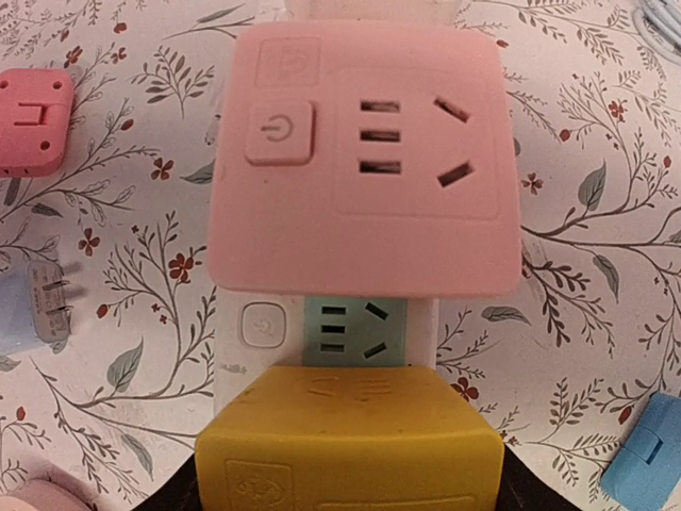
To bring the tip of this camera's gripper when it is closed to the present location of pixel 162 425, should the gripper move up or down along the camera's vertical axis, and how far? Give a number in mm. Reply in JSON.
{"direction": "down", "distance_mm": 28}

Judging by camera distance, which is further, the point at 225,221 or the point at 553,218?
the point at 553,218

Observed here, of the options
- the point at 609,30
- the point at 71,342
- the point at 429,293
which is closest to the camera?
the point at 429,293

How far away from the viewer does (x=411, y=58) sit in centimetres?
6.6

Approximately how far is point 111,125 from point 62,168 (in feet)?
0.130

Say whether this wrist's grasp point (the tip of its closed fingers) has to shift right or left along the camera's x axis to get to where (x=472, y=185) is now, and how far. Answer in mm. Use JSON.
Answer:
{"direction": "right", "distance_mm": 22}

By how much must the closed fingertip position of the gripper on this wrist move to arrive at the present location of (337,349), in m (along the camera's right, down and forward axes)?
(-0.003, -0.021, 0.024)

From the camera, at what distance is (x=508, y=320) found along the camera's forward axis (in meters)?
0.148

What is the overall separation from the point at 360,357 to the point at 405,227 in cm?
6.8

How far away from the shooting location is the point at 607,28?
0.555ft

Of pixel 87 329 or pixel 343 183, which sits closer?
pixel 343 183

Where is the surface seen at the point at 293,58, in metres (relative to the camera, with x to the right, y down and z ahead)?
(-0.010, -0.040, 0.066)

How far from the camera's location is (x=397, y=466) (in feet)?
0.179

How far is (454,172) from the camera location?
6.3cm

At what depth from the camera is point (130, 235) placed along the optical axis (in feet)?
0.507

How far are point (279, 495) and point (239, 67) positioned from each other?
83 millimetres

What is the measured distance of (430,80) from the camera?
65mm

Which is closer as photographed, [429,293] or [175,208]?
[429,293]

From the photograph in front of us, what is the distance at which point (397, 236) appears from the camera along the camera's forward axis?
0.062 m

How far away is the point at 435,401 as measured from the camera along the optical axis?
7.5 centimetres

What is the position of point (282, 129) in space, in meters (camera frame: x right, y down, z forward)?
(-0.011, -0.023, 0.064)

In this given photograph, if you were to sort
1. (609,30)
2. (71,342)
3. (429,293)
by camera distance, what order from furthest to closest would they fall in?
(609,30) > (71,342) > (429,293)

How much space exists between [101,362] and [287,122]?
0.157m

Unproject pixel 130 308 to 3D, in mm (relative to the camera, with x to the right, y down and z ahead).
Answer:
(-100, 26, 150)

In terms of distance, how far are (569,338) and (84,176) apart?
0.854 ft

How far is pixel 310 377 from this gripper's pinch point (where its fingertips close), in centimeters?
2.1

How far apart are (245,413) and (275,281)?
28mm
